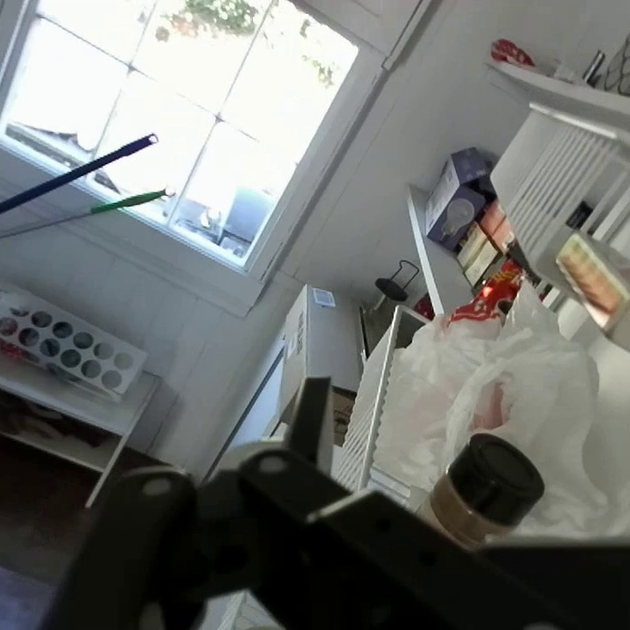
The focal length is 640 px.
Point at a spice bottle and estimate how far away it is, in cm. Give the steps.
Location: (486, 493)
Edge pixels: (449, 467), (520, 520)
Span in the image = √((520 - 449)² + (520 - 467)²) = 89 px
True span ≈ 4.0 cm
Depth = focal length × true span / span in the image = 640 × 4.0 / 89 = 28.8 cm
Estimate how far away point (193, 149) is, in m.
1.616
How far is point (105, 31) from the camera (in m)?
1.504
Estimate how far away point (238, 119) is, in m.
1.582
